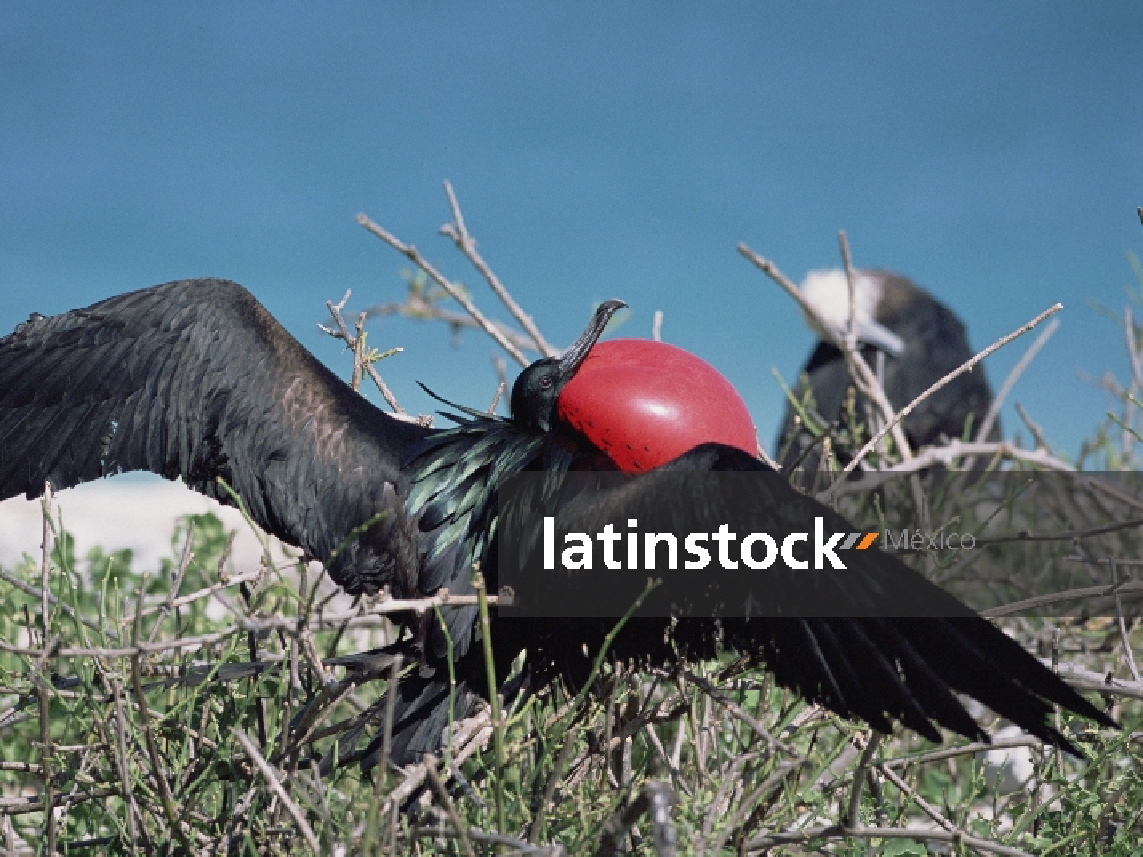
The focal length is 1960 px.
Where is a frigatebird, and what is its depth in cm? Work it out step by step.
Location: (894, 356)
Edge pixels: (818, 341), (988, 386)
Apparent size = √((988 − 818)² + (386 − 341)²) = 176 px
Physical size ≈ 26.0 cm
Distance = focal length × physical size ÷ apparent size = 1960 × 26.0 ÷ 176 = 289.5 cm
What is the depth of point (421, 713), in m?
1.263
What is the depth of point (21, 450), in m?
1.360
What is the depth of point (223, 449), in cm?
137.9
